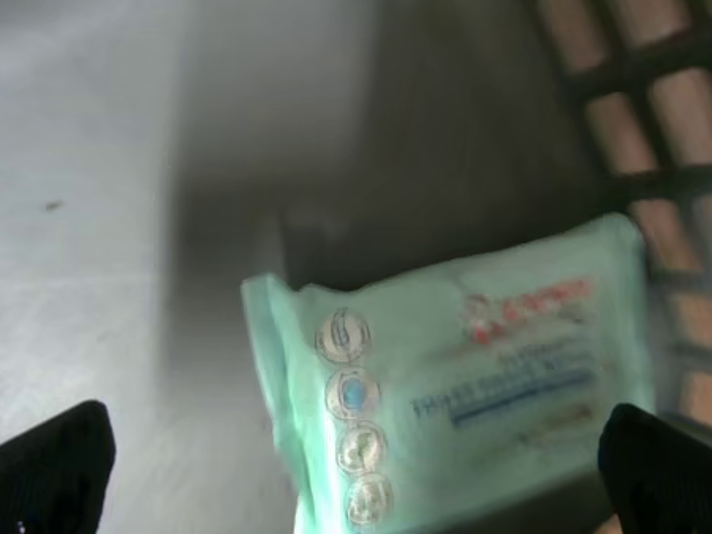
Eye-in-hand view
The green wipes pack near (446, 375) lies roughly 0.051 m from the fingertips.
